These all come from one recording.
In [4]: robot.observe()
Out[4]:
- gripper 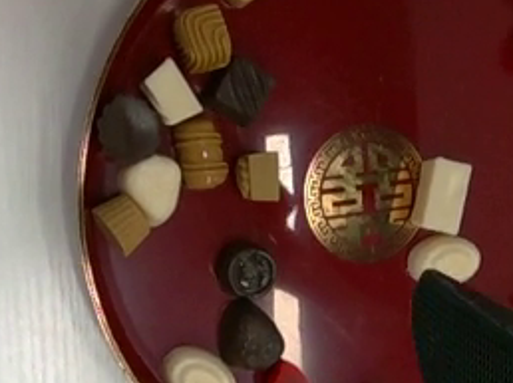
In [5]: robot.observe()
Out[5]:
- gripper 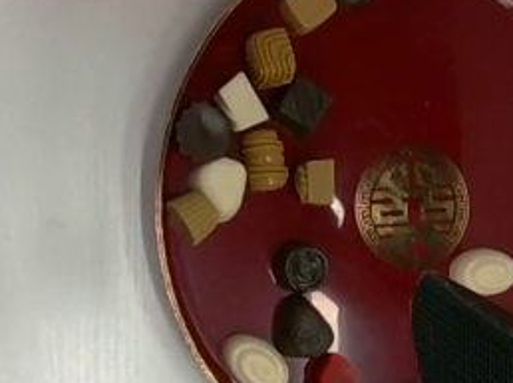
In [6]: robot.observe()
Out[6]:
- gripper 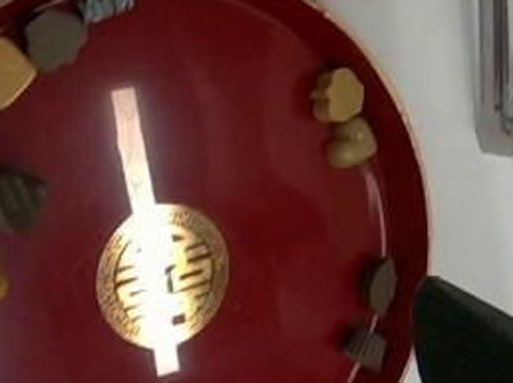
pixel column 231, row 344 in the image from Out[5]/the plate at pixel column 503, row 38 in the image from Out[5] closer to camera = Pixel column 231, row 344 in the image from Out[5].
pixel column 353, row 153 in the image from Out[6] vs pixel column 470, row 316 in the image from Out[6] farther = Pixel column 353, row 153 in the image from Out[6].
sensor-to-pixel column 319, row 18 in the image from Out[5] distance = 42.0 cm.
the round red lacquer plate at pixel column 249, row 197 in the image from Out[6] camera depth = 40.3 cm.
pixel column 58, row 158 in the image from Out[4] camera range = 34.9 cm.
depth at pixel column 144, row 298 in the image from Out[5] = 39.9 cm.
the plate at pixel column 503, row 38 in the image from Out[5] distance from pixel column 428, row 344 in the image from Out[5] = 36.1 cm.
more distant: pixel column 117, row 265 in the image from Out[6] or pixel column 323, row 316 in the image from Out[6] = Pixel column 323, row 316 in the image from Out[6].
